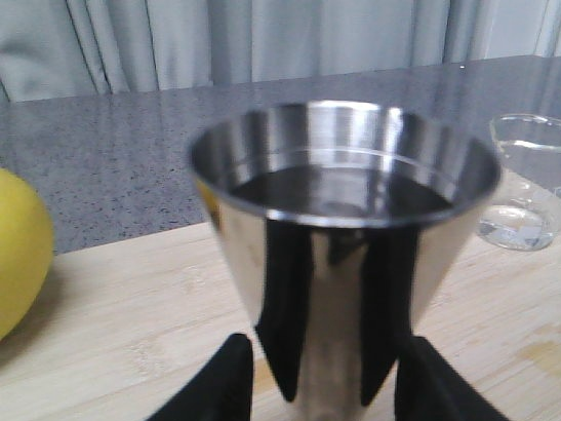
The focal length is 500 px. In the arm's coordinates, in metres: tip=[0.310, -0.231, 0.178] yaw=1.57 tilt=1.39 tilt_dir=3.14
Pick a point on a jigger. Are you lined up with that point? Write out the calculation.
Jigger: pixel (345, 204)
Spot straight below the gripper: (327, 369)
Gap right in the image ≈ -0.001 m
Gap up in the image ≈ -0.008 m (measured parallel to the ground, though from here the point appears above the landing spot)
Image right, in the arm's axes = (cos(yaw), sin(yaw)) = (cos(1.57), sin(1.57)) = (0.001, 1.000)
Image up, in the arm's axes = (-sin(yaw), cos(yaw)) = (-1.000, 0.001)
Move = gap right × image right + gap up × image up = -0.001 × (0.001, 1.000) + (-0.008) × (-1.000, 0.001) = (0.008, -0.001) m
Goal = tip + move = (0.310, -0.231) + (0.008, -0.001) = (0.318, -0.232) m
Distance to move = √(0.008² + (-0.001)²) = 0.008 m
Lined up (within 0.02 m)? 0.008 < 0.02, so yes
